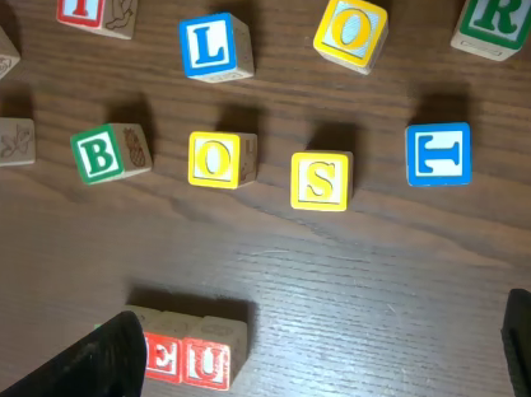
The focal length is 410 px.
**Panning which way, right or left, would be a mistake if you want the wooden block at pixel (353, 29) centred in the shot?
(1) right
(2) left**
(2) left

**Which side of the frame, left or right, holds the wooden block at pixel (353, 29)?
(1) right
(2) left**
(1) right

